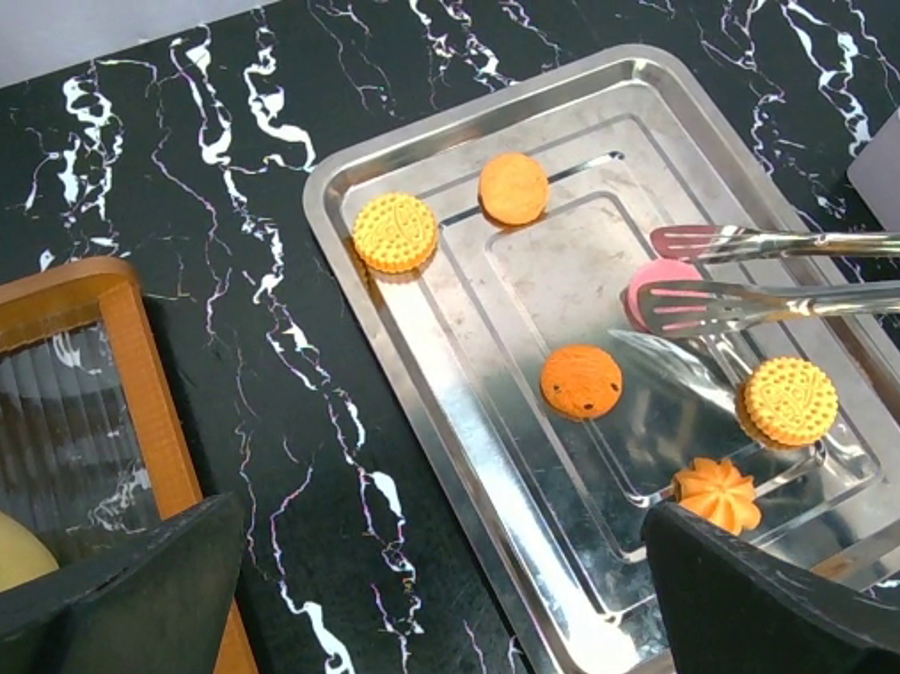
Q1. Plotting raw top-origin pixel (x, y) centers on a standard y-up chart, which point sits nearer the chart's top, the pink round cookie at pixel <657, 270> or the orange flower-shaped cookie at pixel <712, 488>?
A1. the orange flower-shaped cookie

Q2. Swiping the orange flower-shaped cookie at pixel <712, 488> toward the gripper: left or right, from the camera's view?
A2. left

Q3. If you had to point to where the pink round cookie at pixel <657, 270> isn't, would you point right or left of centre?
A3. left

